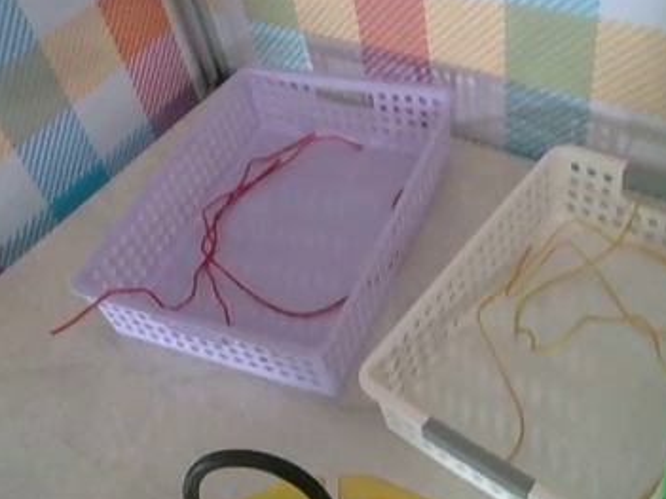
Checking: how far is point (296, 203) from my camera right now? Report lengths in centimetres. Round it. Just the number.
79
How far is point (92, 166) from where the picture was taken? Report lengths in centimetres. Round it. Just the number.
92
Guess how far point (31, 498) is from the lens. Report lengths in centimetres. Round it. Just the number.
61
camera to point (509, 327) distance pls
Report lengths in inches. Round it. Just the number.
25
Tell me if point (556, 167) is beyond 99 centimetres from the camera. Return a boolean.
False
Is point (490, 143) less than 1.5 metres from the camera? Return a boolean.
True
